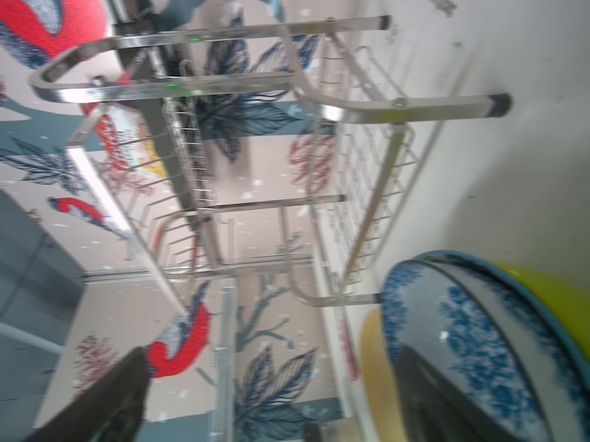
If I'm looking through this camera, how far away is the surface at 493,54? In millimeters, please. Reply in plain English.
208 mm from the camera.
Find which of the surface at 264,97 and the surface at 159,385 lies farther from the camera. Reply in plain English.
the surface at 159,385
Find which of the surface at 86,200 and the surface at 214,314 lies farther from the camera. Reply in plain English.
The surface at 214,314, I'd say.
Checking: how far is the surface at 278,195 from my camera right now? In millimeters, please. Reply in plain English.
It's about 802 mm away.
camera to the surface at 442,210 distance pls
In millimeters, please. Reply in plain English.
277 mm from the camera.
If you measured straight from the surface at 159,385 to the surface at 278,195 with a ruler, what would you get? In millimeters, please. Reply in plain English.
Just about 701 mm.
